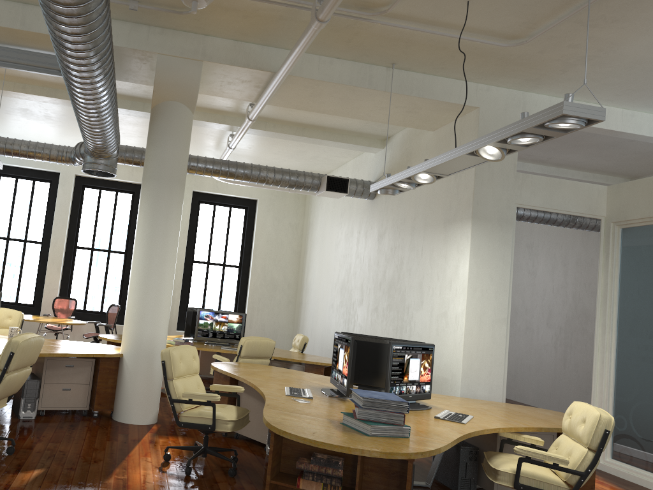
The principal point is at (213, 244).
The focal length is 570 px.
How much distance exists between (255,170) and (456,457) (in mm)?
5453

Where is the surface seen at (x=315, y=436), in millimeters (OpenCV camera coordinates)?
(602, 1133, 3344)

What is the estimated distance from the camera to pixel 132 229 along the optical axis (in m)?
13.2

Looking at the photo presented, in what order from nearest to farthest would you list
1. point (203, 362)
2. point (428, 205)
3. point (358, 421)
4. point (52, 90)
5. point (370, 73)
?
point (358, 421)
point (370, 73)
point (428, 205)
point (52, 90)
point (203, 362)

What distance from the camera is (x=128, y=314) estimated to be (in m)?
6.48

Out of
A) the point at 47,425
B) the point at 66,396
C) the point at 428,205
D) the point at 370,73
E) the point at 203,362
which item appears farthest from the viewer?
the point at 203,362

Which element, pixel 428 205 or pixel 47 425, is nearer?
pixel 47 425

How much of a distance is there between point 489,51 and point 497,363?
354 cm

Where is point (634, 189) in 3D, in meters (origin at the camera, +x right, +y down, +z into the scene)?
(4.95, -0.66, 6.64)

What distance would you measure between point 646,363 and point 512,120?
10.3 ft

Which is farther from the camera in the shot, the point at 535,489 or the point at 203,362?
the point at 203,362

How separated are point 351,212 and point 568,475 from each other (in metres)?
7.09

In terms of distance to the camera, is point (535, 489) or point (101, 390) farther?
point (101, 390)

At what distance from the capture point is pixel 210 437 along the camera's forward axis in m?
6.08

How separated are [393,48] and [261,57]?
1468 mm

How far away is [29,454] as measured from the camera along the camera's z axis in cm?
479

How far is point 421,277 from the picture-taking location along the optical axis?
7738 millimetres

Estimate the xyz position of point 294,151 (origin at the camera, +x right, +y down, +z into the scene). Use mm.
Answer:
(1547, -1789, 10831)

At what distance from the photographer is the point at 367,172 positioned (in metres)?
10.1

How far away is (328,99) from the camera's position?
7176 mm

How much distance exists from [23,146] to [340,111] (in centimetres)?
522

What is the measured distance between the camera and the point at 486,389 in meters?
6.60

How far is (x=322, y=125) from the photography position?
912cm
